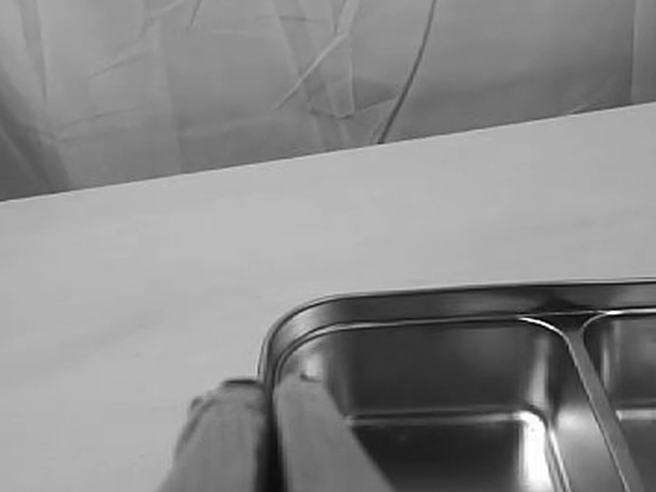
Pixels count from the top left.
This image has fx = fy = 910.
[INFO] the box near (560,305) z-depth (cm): 41.3
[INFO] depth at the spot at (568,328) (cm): 40.8
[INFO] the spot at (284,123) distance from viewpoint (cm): 79.5
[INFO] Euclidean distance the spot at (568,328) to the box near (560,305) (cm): 1.0
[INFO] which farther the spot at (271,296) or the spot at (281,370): spot at (271,296)
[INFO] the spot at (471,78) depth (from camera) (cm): 80.7
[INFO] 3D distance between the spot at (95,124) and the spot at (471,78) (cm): 32.9
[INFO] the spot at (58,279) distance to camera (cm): 57.2
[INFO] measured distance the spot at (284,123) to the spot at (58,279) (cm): 29.0
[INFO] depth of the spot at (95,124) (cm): 76.1
